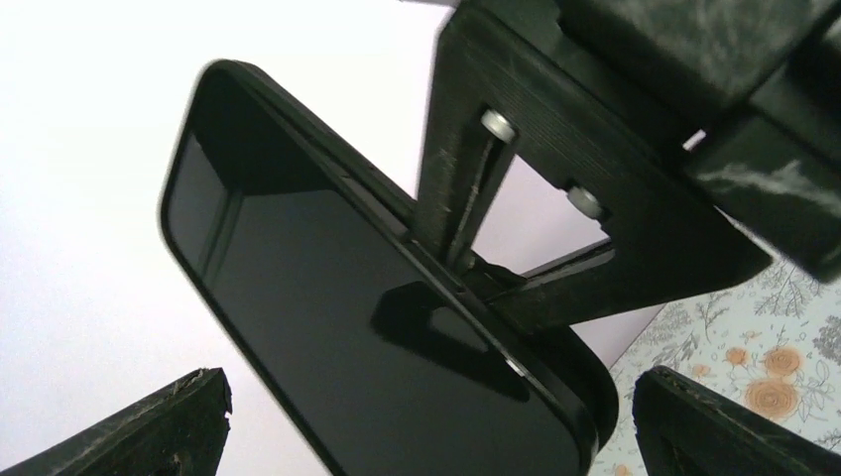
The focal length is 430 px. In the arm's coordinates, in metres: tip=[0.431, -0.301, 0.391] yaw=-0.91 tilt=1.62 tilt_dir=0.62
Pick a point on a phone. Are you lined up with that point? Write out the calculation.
Phone: pixel (416, 392)
Going straight down, the gripper lands at: (445, 406)
Offset right in the picture ≈ -0.006 m
Offset up in the picture ≈ 0.006 m
Picture right, in the arm's axes = (cos(yaw), sin(yaw)) = (cos(-0.91), sin(-0.91)) = (0.614, -0.790)
Picture up, in the arm's axes = (-sin(yaw), cos(yaw)) = (0.790, 0.614)
Move = offset right · picture right + offset up · picture up = -0.006 · (0.614, -0.790) + 0.006 · (0.790, 0.614) = (0.001, 0.008) m
Goal = tip + move = (0.431, -0.301) + (0.001, 0.008) = (0.432, -0.293) m
Distance to move = √(0.001² + 0.008²) = 0.008 m
Lined up (within 0.02 m)? 0.008 < 0.02, so yes
